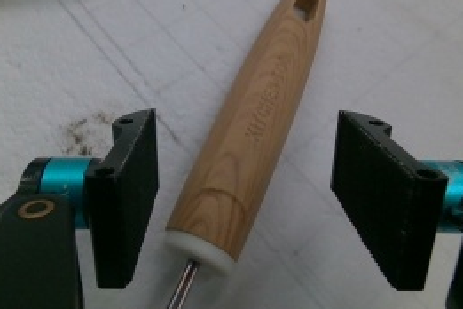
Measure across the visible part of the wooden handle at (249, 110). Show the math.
True size ≈ 2.3 cm
Edge pixels: (226, 101), (290, 127)
Size in pixels = sqrt((290 - 226)^2 + (127 - 101)^2) = 69 px
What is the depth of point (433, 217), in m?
0.07
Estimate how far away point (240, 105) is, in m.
0.12
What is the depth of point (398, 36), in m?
0.17
